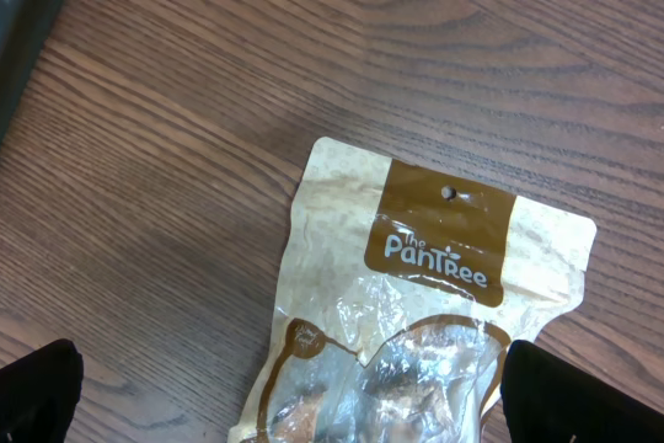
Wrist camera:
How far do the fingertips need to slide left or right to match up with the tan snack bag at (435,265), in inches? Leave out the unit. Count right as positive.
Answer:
3.0
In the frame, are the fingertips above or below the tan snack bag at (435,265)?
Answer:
below
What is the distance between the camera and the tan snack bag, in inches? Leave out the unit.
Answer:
7.8
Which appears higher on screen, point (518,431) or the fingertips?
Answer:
the fingertips
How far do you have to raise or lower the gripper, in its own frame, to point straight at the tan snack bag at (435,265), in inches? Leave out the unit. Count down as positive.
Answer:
1.3
